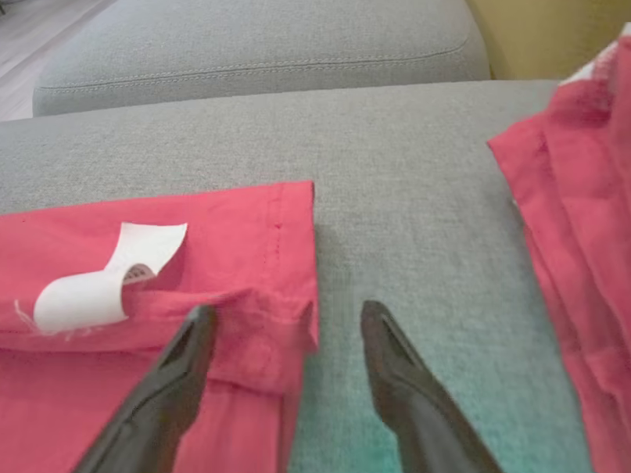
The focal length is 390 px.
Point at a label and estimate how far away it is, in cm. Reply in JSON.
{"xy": [109, 284], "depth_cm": 11.0}
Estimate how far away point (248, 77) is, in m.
0.396
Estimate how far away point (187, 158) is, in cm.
20.8
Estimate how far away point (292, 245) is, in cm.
12.8
